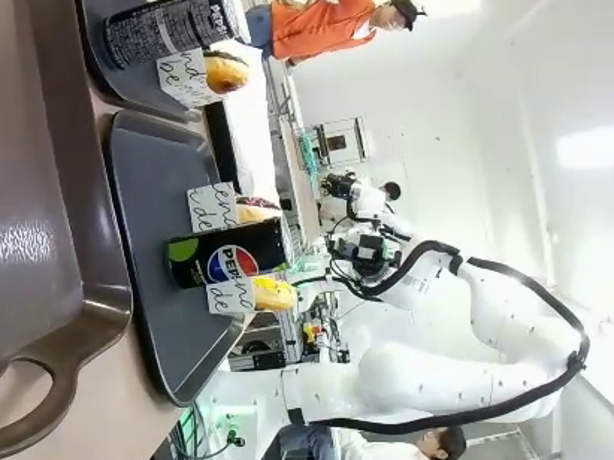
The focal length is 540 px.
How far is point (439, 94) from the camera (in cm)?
406.2
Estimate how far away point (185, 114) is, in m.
0.65
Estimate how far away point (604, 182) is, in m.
2.77
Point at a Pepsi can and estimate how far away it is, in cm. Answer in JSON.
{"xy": [250, 250], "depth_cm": 49.0}
